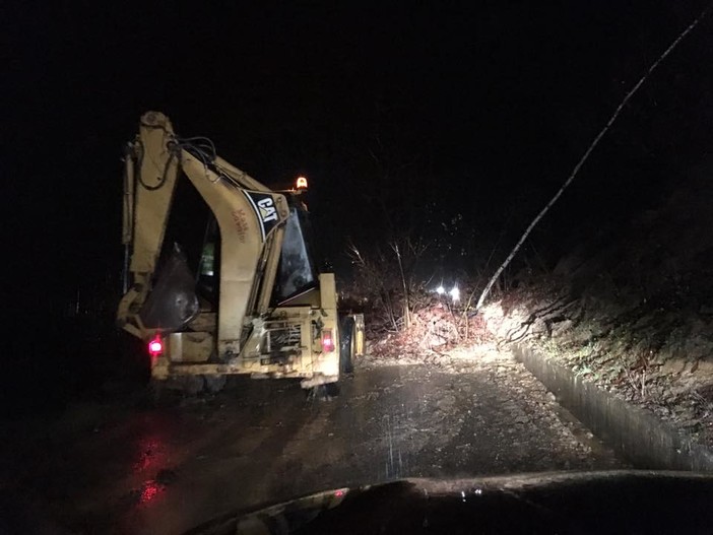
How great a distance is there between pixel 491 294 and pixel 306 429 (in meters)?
8.91

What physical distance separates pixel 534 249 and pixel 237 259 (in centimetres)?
1143

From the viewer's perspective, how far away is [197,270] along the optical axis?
9883 mm

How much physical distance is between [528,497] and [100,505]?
427cm

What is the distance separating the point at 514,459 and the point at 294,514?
4024 millimetres

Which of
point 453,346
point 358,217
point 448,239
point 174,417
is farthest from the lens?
point 358,217

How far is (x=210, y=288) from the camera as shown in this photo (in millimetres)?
9391

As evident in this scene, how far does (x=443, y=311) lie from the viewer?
14.6 meters

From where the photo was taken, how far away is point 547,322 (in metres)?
12.1

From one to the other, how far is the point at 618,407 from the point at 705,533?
464 cm

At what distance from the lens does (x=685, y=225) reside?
11.5m

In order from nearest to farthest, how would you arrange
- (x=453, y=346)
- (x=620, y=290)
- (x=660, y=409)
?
(x=660, y=409)
(x=620, y=290)
(x=453, y=346)

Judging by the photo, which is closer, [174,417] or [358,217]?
[174,417]

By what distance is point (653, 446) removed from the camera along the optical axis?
6102 millimetres

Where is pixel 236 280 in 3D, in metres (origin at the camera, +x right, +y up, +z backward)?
(-1.60, -0.18, -8.38)

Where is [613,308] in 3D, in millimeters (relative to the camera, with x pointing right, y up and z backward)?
(4214, -665, -10328)

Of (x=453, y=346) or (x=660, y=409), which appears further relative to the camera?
(x=453, y=346)

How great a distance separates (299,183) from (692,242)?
661cm

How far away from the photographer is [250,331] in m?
8.65

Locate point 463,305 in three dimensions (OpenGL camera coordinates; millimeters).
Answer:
(2555, -896, -15047)

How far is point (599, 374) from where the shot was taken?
26.1 feet

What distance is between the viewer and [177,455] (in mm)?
7020

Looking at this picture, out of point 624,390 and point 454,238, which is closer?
point 624,390
